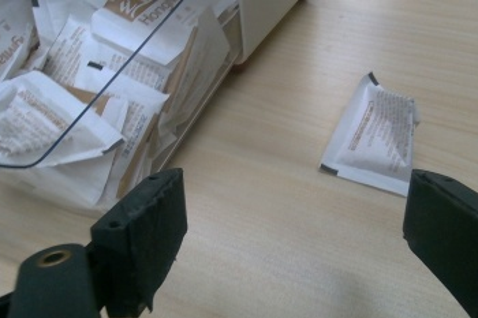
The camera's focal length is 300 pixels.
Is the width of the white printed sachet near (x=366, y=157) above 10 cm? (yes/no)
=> no
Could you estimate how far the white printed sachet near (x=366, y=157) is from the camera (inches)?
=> The camera is 6.2 in from the white printed sachet near (x=366, y=157).
